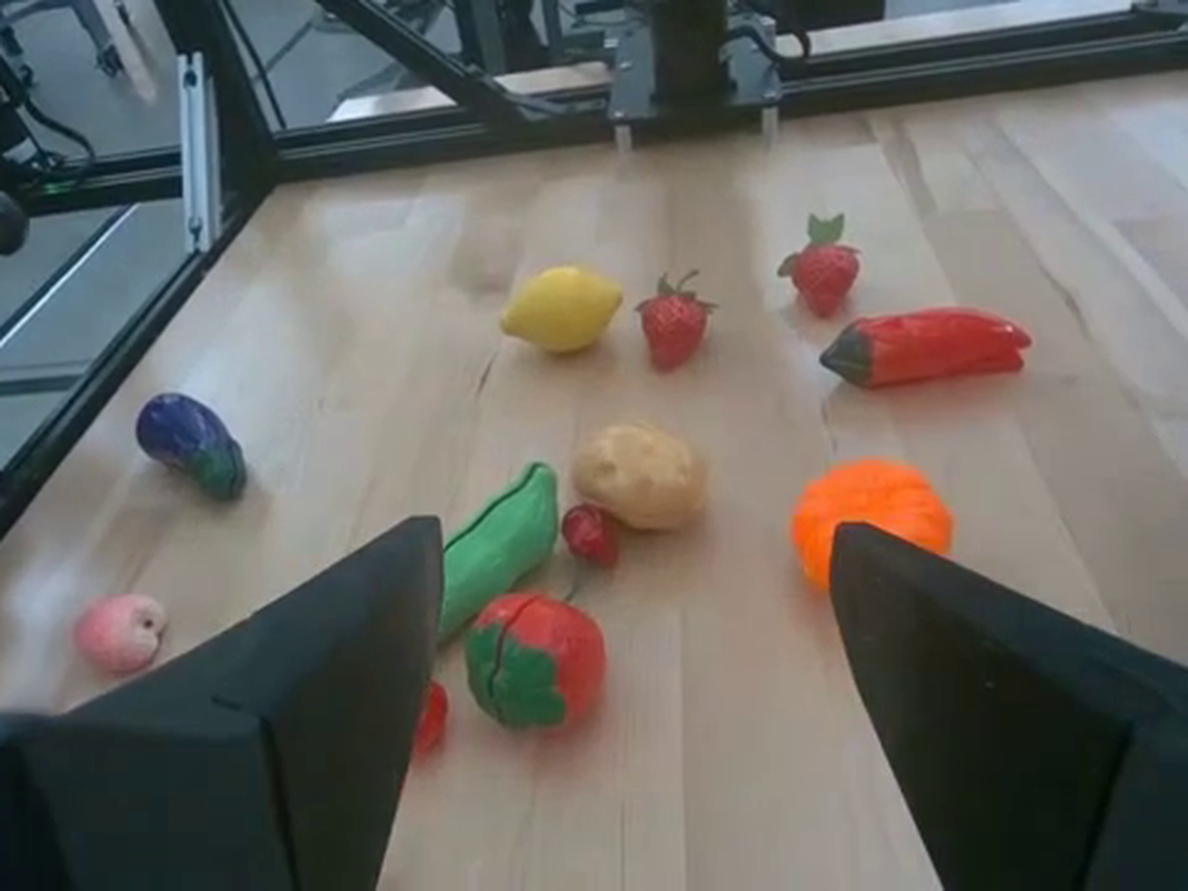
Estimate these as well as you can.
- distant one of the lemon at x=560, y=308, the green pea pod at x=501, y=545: the lemon
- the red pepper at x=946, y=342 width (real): 2.9 centimeters
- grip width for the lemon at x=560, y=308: 4.7 centimeters
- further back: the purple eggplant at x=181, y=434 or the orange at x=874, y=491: the purple eggplant
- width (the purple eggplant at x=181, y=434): 2.9 centimeters
